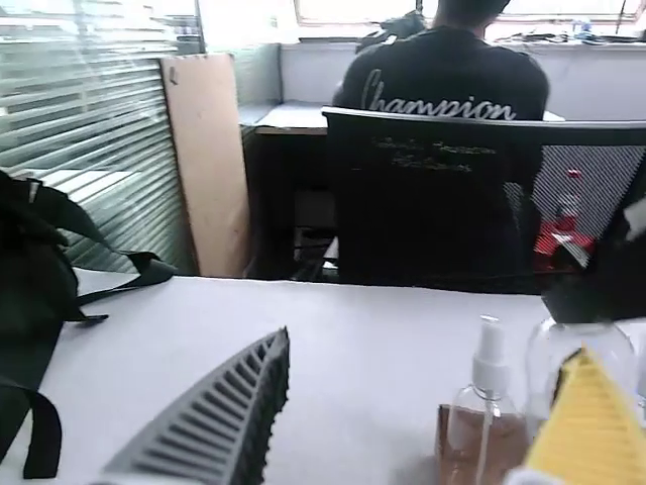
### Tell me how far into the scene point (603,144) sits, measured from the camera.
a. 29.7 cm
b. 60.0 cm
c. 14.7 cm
b. 60.0 cm

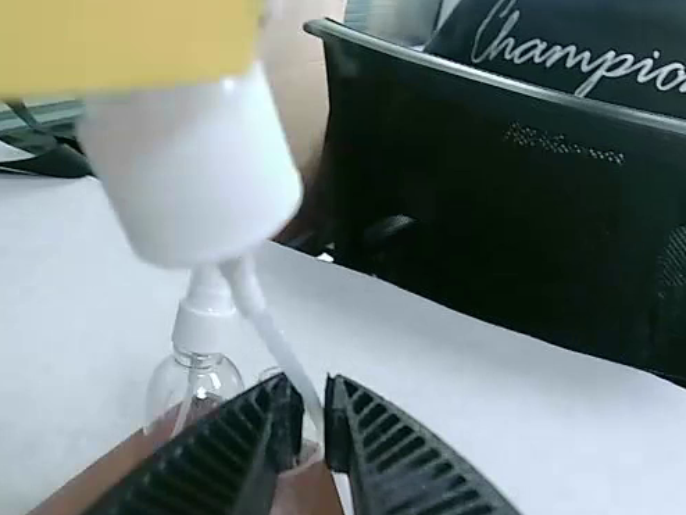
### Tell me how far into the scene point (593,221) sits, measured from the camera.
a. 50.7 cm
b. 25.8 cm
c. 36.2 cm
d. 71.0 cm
a. 50.7 cm

